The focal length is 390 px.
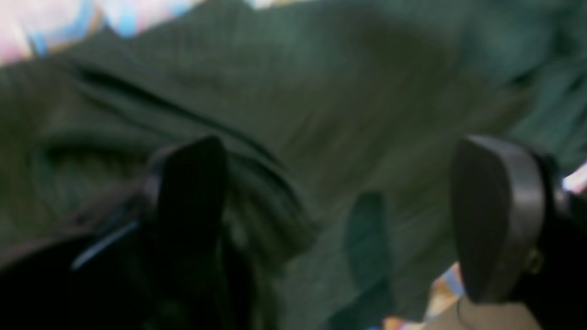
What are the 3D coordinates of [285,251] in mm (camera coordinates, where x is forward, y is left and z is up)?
(180, 3, -40)

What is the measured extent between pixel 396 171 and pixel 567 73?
15.9 cm

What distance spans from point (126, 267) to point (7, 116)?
0.114 m

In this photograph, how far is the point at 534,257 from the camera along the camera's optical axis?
0.237ft

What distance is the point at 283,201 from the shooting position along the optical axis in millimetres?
182

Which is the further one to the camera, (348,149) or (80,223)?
(348,149)

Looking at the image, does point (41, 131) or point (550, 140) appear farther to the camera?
point (550, 140)

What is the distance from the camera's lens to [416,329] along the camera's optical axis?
0.198 meters

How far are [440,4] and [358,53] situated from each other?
0.067 meters

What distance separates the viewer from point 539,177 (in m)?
0.072

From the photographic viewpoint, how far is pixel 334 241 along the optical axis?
18.6 centimetres

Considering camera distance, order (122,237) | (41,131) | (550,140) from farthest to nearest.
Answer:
(550,140), (41,131), (122,237)

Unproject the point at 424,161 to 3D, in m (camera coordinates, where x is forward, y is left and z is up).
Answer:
(0.205, -0.072, 0.002)

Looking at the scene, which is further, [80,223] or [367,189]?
[367,189]

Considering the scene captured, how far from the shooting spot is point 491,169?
0.251 feet

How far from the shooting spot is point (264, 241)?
0.584 feet

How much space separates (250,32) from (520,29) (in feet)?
0.580

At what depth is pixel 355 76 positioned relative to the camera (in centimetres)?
20.2

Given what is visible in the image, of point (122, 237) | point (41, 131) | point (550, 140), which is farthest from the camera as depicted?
point (550, 140)

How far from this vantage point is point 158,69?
0.176m

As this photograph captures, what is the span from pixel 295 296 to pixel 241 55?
113 mm

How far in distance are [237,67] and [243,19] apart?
0.078 feet

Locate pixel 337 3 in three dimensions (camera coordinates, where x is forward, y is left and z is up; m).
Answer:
(0.207, -0.024, 0.084)
